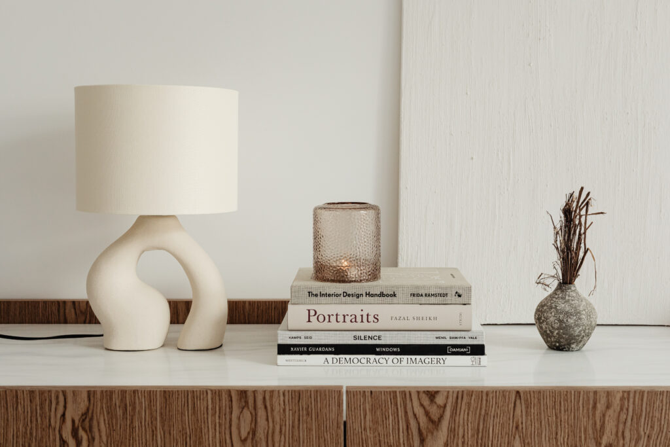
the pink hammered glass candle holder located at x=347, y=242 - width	0.09 meters
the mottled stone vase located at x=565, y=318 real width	0.08 meters
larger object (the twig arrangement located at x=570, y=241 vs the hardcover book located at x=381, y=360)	the hardcover book
